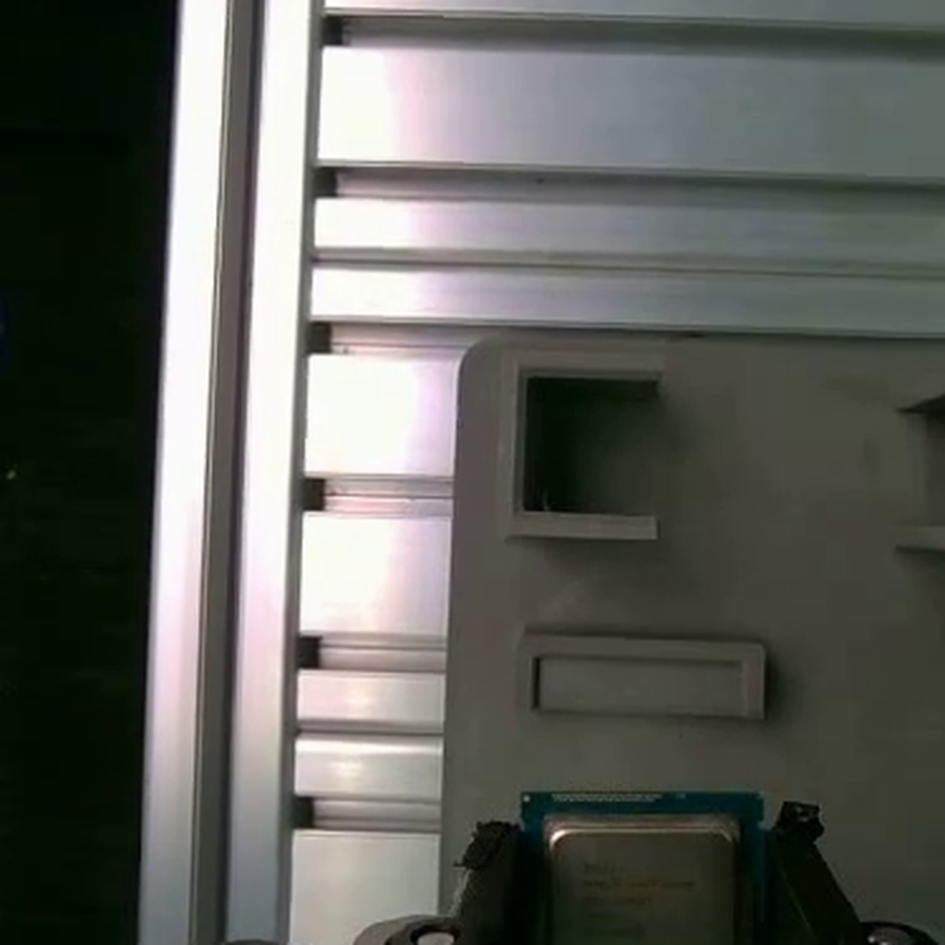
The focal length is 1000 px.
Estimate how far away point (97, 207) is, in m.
1.123
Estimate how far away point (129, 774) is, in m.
1.094
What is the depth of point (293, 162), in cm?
25.5
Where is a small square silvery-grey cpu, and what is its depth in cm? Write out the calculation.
Location: (643, 885)
Edge pixels: (550, 922), (737, 922)
Size in pixels = 737 − 550 = 187 px
Physical size ≈ 2.6 cm
Depth = focal length × physical size ÷ size in pixels = 1000 × 2.6 ÷ 187 = 13.9 cm
